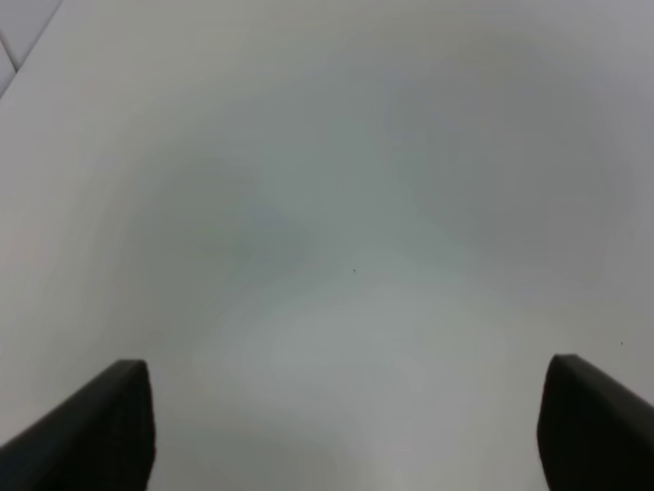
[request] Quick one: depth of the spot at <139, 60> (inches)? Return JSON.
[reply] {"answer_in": 18.4}
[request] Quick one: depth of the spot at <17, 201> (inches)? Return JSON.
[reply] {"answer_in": 15.4}
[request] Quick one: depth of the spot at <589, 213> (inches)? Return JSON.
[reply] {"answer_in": 16.2}
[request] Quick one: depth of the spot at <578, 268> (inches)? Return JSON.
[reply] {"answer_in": 15.2}
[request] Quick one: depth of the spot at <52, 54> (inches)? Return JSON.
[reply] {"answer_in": 18.4}
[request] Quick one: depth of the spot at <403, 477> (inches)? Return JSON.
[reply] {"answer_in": 12.4}
